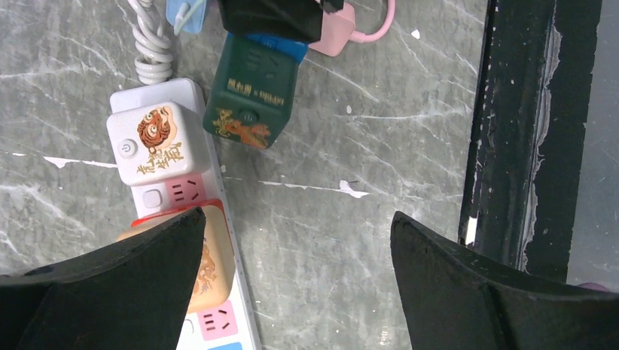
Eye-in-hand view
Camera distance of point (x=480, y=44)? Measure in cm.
Around 34.4 centimetres
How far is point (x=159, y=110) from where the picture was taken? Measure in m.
Around 0.240 metres
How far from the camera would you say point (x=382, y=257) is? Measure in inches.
Around 13.5 inches
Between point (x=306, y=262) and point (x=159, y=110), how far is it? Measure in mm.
Around 202 millimetres
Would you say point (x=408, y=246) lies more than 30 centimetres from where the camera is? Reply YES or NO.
NO
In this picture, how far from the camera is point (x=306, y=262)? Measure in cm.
Around 33.9 centimetres
